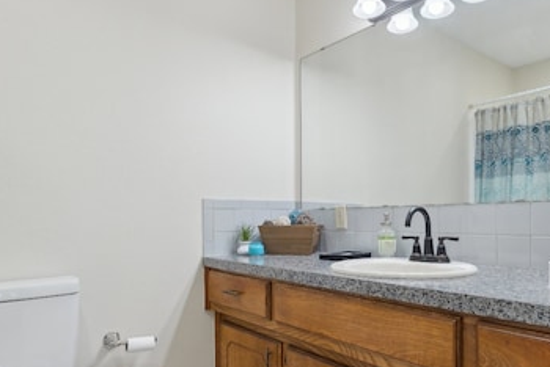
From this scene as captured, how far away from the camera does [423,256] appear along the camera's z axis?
5.00 ft

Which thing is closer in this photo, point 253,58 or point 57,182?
point 57,182

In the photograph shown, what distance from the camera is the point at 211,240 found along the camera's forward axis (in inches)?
81.0

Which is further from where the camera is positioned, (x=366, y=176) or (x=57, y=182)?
(x=366, y=176)

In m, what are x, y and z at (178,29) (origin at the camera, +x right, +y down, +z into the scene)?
(-0.44, -0.71, 2.08)

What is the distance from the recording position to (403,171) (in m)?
1.89

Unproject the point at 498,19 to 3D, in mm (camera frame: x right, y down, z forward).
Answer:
(858, -618, 1598)

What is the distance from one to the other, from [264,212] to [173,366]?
88 cm

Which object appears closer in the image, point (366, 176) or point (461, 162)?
point (461, 162)

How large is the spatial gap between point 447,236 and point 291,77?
131cm

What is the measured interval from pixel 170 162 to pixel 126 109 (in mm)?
284

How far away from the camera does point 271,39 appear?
7.92ft

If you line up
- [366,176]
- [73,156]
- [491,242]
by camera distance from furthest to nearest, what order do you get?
[366,176] → [73,156] → [491,242]

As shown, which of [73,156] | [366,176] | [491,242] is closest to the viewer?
[491,242]

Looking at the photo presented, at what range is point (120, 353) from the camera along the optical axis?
1785 mm

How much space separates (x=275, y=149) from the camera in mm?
2353

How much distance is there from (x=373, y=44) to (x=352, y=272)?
1.27 m

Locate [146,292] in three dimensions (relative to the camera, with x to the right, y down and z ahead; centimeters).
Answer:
(-56, 49, 187)

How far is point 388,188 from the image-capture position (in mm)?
1950

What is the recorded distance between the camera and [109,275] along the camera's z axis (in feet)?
5.86

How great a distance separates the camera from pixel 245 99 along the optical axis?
2.27 m

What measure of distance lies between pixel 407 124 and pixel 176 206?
3.68 ft

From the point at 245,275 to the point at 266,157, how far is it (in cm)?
80
